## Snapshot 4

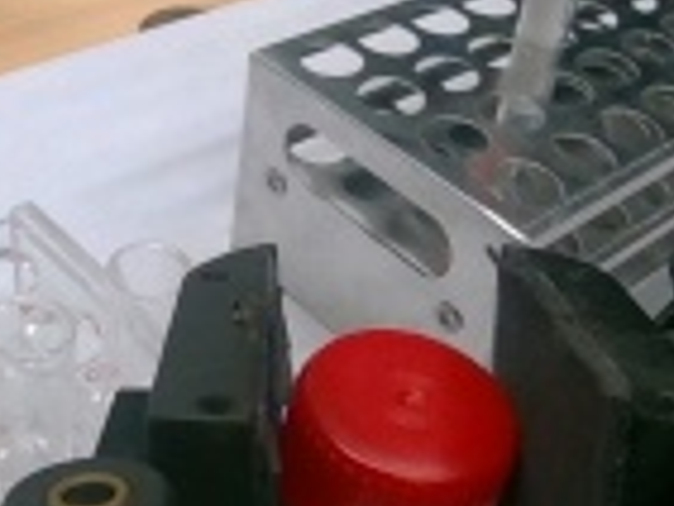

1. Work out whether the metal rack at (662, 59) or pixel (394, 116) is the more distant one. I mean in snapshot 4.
metal rack at (662, 59)
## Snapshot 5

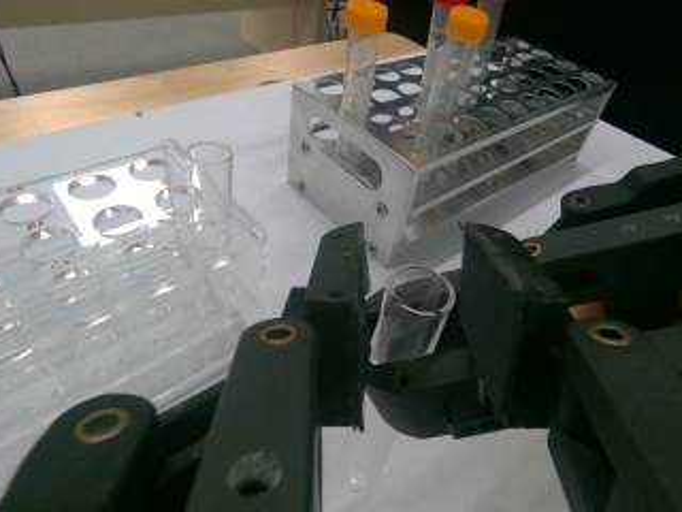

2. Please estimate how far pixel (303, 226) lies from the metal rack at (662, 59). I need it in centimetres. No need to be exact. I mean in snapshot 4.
12
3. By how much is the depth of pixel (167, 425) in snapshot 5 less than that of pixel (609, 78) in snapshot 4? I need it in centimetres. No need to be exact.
25
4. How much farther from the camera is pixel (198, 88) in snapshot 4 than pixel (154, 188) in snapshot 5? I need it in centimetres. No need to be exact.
22
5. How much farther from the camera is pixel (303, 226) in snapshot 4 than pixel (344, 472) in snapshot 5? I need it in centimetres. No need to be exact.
12
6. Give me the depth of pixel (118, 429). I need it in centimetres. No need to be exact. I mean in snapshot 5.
6
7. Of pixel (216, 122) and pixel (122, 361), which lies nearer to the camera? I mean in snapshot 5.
pixel (122, 361)
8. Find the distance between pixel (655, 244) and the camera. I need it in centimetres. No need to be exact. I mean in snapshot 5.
11
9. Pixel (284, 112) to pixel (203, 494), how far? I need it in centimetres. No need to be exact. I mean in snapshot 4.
23
